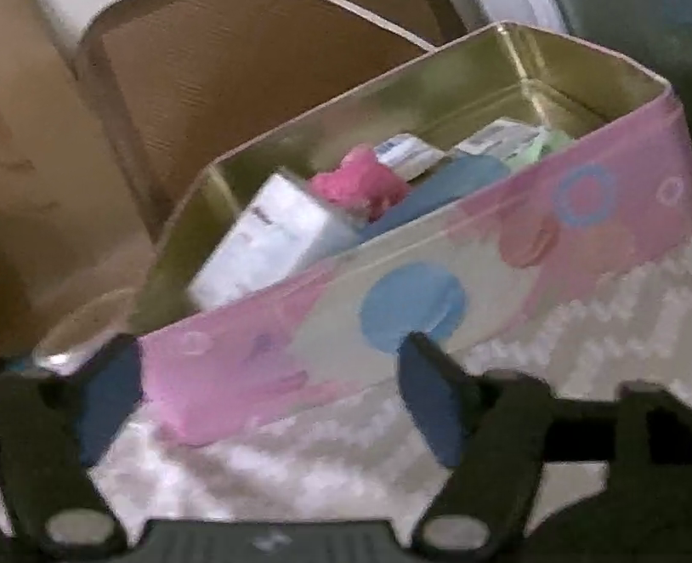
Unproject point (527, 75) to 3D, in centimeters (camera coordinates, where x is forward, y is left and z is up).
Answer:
(49.4, -15.8, 16.9)

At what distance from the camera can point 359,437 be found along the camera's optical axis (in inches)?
10.09

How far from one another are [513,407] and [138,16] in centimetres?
55.2

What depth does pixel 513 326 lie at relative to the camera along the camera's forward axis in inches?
10.53

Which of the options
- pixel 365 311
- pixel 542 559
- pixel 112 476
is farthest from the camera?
pixel 112 476

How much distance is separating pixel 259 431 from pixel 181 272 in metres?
0.151

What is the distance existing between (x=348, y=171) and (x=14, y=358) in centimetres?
41.5

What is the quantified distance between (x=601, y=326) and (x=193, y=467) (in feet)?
0.634

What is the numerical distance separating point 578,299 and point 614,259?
0.023 meters

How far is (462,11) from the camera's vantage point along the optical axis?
0.605m

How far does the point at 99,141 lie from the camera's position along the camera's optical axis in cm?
57.0

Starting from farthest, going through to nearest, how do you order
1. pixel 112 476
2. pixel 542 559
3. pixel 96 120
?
1. pixel 96 120
2. pixel 112 476
3. pixel 542 559

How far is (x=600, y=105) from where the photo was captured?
36.1 centimetres

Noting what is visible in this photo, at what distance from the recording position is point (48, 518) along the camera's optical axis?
5.8 cm

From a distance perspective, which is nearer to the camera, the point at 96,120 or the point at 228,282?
the point at 228,282

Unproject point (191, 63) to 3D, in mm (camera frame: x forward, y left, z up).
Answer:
(544, 142, 202)

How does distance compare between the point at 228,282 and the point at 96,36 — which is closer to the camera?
the point at 228,282

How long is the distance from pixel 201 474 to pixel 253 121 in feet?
1.253

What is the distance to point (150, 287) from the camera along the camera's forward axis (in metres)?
0.347

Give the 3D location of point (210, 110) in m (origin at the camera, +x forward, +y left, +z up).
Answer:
(0.563, 0.127, 0.160)

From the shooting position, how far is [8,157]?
0.553 metres

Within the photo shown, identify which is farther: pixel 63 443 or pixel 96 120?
pixel 96 120

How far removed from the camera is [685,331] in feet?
0.705
